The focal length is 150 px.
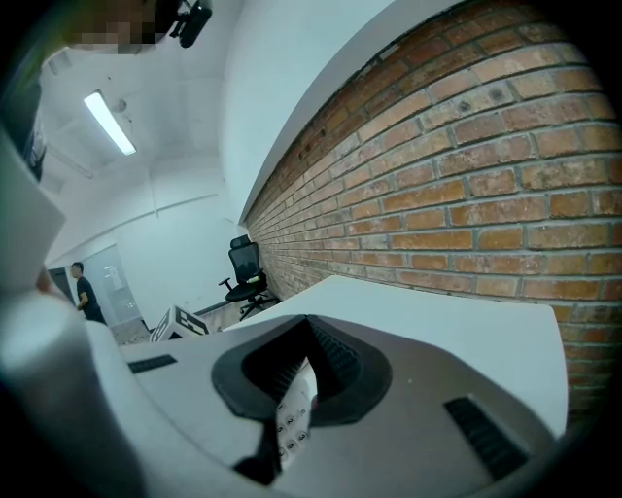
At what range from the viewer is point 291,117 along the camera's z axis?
42.4cm

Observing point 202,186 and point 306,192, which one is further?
point 202,186

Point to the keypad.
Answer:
(292,418)

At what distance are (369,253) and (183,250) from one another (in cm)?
302.9

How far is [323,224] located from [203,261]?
264.5cm

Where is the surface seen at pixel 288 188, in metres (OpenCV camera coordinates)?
(-0.144, -0.363, 0.866)

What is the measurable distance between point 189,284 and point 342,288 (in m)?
2.908

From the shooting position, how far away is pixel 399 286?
1.462ft

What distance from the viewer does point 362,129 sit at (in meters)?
0.371

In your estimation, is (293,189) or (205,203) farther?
(205,203)

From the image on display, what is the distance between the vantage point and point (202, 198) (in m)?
2.352

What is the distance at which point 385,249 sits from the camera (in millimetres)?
458

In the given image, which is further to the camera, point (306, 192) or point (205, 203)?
point (205, 203)

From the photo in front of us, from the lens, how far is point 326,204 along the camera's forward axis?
63.4cm

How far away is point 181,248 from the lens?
84.74 inches

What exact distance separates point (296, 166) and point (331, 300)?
67.2cm

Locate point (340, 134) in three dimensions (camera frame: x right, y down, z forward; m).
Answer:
(0.103, -0.397, 0.441)

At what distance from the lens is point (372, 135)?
0.357m
